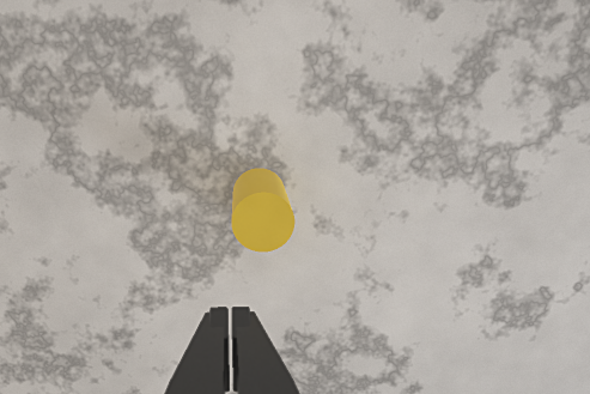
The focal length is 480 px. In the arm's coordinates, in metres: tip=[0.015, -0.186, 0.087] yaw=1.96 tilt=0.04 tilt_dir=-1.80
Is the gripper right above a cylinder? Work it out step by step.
Cylinder: pixel (261, 211)
Spot straight below the gripper: (234, 210)
Offset right in the image ~ 0.013 m
Offset up in the image ~ 0.016 m
Image right, in the arm's axes = (cos(yaw), sin(yaw)) = (cos(1.96), sin(1.96)) = (-0.379, 0.925)
Image up, in the arm's axes = (-sin(yaw), cos(yaw)) = (-0.925, -0.379)
Move = offset right * image right + offset up * image up = 0.013 * (-0.379, 0.925) + 0.016 * (-0.925, -0.379) = (-0.020, 0.006) m
Target = tip + move = (0.015, -0.186) + (-0.020, 0.006) = (-0.005, -0.180) m
Length of the move = sqrt((-0.020)**2 + 0.006**2) = 0.021 m
Lined up (within 0.02 m)? 0.021 >= 0.02, so no
